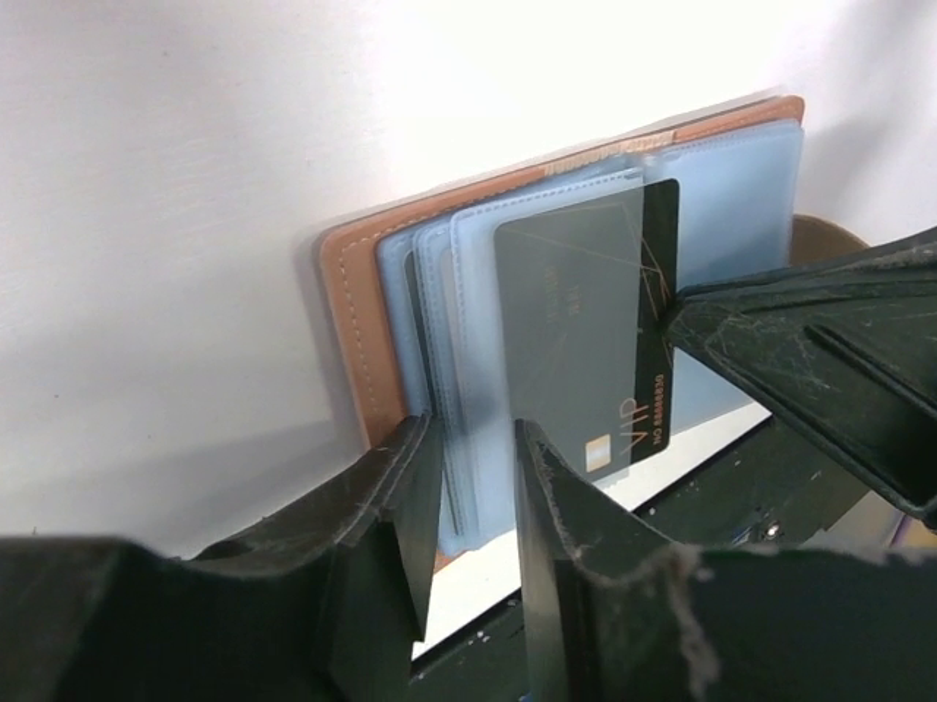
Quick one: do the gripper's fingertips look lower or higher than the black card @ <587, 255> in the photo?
lower
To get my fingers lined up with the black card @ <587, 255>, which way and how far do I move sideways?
0.03 metres to the right
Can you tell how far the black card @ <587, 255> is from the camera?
0.16 metres
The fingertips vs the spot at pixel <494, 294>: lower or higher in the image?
lower
